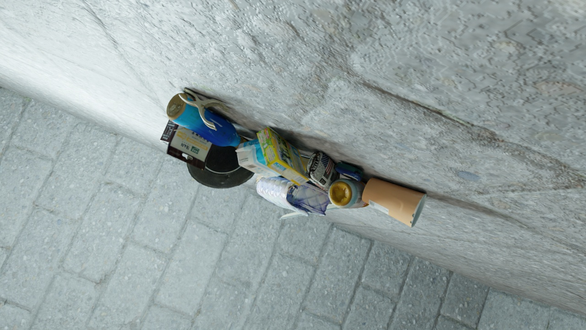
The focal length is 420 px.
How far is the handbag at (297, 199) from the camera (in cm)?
107.1
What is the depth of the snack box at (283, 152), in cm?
90.1
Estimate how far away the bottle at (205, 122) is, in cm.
93.3
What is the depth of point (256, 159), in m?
0.96
